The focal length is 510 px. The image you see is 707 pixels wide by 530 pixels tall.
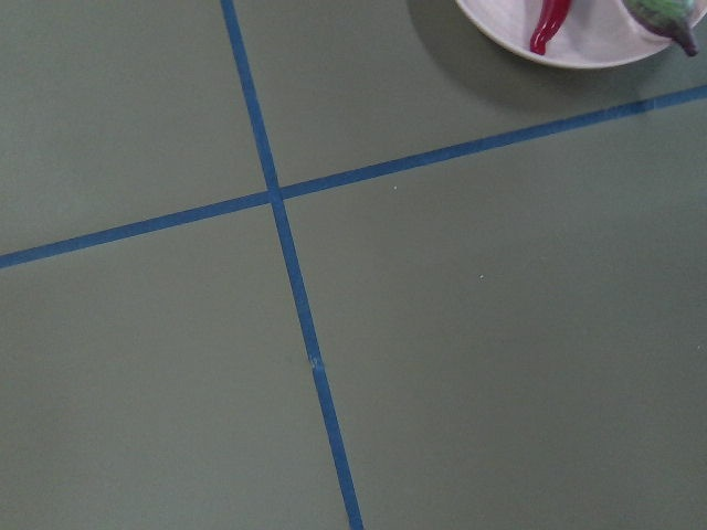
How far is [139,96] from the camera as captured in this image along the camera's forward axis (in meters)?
0.407

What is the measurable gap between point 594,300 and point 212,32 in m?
0.364

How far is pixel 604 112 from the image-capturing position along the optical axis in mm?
399

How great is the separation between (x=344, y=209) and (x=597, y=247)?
19.6 cm

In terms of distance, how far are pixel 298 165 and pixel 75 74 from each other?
0.194m

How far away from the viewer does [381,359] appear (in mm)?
393

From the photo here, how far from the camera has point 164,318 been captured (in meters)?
0.397

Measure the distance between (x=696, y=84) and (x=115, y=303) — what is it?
1.586ft

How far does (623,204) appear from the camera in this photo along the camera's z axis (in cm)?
39.5

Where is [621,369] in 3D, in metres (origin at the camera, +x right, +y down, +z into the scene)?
(0.202, 0.077, 0.389)

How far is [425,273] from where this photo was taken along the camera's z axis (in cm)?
39.5

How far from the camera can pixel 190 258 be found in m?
0.399

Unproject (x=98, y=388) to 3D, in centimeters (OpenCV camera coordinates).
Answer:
(-19.7, 9.3, 39.6)

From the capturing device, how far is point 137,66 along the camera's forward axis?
408 mm

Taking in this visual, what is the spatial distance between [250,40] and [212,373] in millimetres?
263

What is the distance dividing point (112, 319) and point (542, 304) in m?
0.332

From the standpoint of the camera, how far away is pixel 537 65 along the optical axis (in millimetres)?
401

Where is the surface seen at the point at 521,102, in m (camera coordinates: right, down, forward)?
(0.131, -0.129, 0.400)
